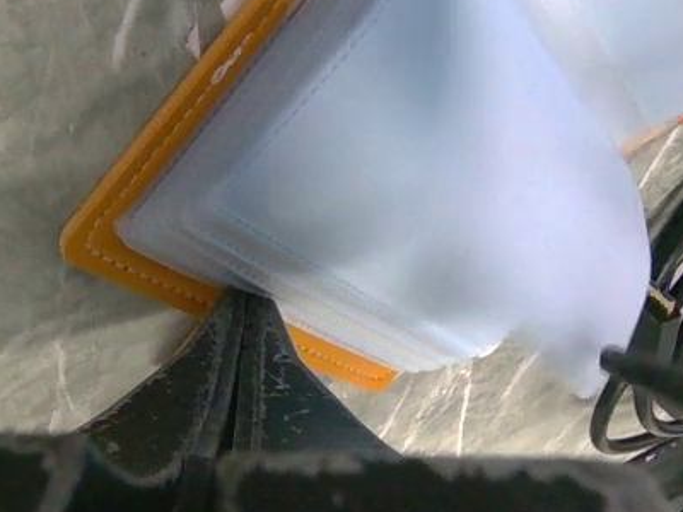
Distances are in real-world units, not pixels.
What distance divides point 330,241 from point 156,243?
0.103 feet

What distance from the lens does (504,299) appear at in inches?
6.45

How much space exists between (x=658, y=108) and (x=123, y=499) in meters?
0.157

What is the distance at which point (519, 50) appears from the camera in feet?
0.447

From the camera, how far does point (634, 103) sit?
0.537ft

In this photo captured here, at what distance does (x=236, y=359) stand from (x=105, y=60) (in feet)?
0.163

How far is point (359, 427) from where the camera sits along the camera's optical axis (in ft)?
0.279

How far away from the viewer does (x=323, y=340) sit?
0.553 ft

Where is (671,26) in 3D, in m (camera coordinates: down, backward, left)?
(-0.045, -0.148, -0.065)

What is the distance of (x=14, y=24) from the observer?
0.100 m

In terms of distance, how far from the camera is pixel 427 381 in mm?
219

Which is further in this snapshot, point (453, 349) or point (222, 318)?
point (453, 349)

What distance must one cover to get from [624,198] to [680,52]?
0.034 meters

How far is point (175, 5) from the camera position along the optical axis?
11.1cm

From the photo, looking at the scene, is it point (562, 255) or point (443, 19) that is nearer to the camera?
point (443, 19)

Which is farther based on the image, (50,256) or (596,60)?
(596,60)

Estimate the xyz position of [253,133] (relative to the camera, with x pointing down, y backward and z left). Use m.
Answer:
(-0.019, -0.114, 0.014)

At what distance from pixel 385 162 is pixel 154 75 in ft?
0.137

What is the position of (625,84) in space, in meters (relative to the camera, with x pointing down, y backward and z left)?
(-0.036, -0.158, -0.059)

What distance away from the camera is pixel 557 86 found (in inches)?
5.81

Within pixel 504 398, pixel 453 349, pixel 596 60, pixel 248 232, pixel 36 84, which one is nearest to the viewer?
pixel 36 84

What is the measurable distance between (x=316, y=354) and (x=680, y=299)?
12.3 centimetres

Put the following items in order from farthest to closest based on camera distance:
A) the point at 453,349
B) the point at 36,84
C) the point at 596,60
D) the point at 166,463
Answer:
the point at 453,349 → the point at 596,60 → the point at 36,84 → the point at 166,463
